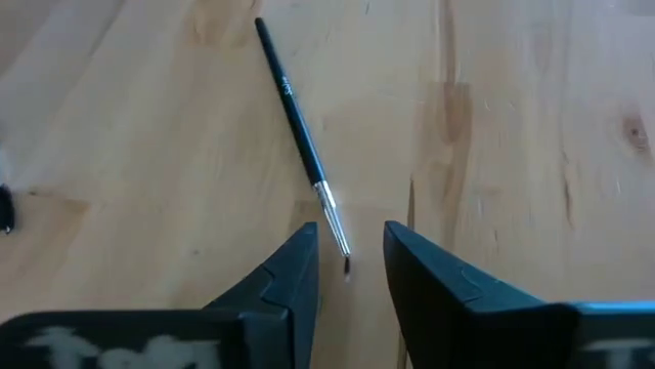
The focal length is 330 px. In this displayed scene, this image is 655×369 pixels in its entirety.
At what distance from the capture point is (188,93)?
0.533 feet

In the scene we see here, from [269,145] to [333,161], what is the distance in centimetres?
2.9

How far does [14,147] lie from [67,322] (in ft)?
0.592

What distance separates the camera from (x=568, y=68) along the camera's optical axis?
14.6cm

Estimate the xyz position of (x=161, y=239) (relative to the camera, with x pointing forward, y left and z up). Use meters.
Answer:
(0.132, 0.065, -0.023)

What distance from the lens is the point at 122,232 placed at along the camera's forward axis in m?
0.135

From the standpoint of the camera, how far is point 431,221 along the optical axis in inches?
4.84

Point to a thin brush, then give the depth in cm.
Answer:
(302,144), 14.1 cm

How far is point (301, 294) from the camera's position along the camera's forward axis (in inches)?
2.53

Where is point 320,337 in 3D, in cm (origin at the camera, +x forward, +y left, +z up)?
(11.0, 0.2, -5.2)

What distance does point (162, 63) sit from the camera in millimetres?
174

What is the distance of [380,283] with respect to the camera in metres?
0.116

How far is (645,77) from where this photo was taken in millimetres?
139

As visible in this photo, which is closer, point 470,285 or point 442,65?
point 470,285

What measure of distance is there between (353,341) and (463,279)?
55 millimetres

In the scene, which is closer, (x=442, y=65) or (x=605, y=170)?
(x=605, y=170)

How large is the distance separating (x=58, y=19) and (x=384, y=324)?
24.9 centimetres

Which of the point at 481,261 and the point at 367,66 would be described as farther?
the point at 367,66
